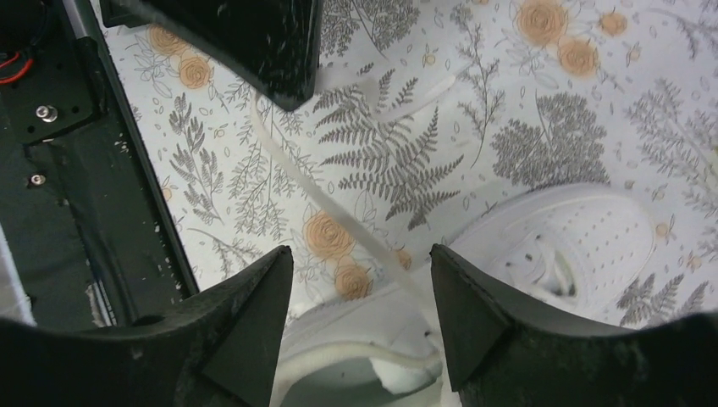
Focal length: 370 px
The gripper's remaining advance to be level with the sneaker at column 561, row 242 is 39 mm.
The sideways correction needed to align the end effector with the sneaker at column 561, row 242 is 117 mm right.
